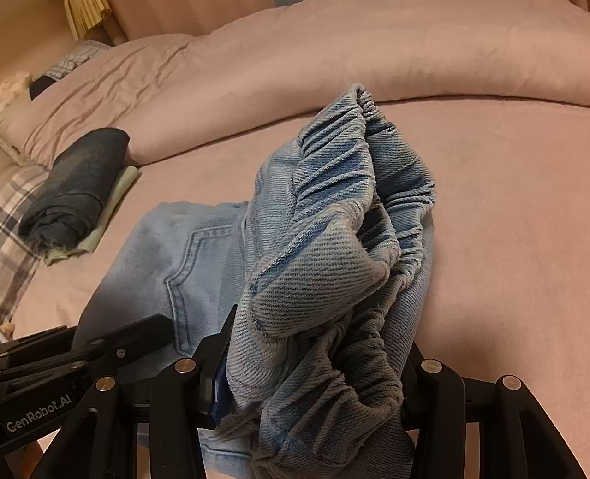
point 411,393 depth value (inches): 2.8
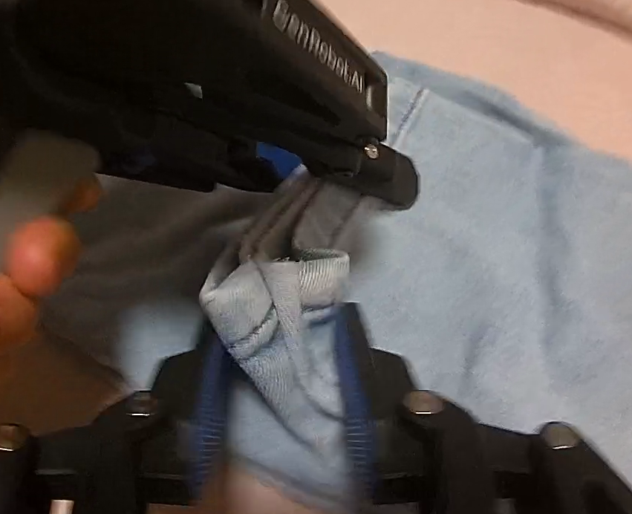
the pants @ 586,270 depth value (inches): 5.7
